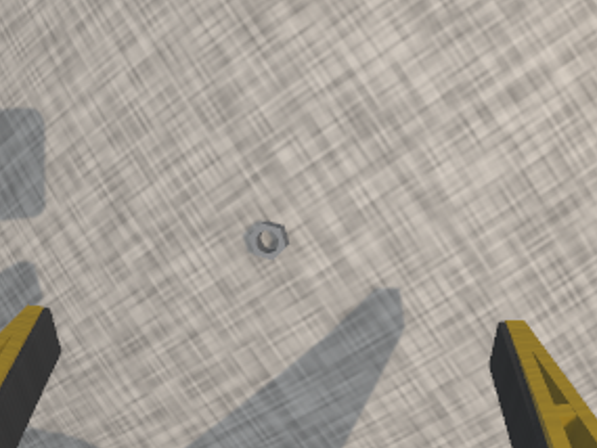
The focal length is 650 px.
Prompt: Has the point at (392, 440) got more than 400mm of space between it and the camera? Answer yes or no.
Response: No.

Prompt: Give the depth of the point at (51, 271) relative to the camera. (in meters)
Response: Depth: 0.208m.

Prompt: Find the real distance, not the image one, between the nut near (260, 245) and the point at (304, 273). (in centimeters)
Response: About 1.5cm.

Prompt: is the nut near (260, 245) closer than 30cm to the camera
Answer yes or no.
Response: Yes.

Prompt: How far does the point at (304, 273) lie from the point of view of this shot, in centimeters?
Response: Depth: 18.9cm.

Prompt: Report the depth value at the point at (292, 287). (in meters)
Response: About 0.190m from the camera.

